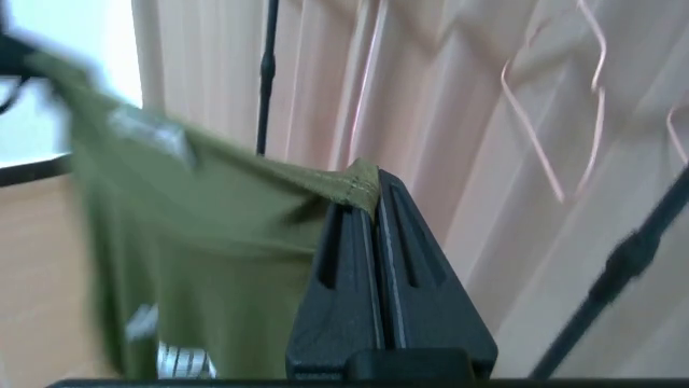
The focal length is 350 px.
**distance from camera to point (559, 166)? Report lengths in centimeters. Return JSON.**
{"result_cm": 58.8}

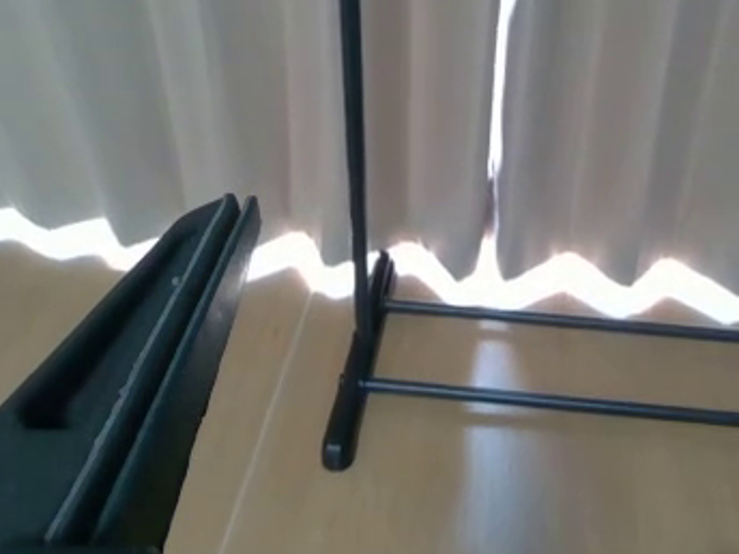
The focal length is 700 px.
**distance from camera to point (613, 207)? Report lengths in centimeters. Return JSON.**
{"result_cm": 103.8}

